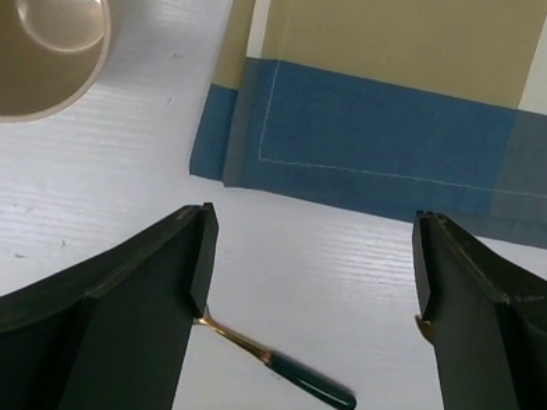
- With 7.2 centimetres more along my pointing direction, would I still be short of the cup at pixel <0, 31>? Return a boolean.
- true
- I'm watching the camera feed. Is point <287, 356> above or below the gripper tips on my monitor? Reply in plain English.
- In the shot, point <287, 356> is below the gripper tips.
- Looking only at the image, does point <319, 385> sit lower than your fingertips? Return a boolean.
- True.
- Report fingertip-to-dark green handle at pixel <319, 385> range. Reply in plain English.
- The dark green handle at pixel <319, 385> is 28.7 centimetres away.
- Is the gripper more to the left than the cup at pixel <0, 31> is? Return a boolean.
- false
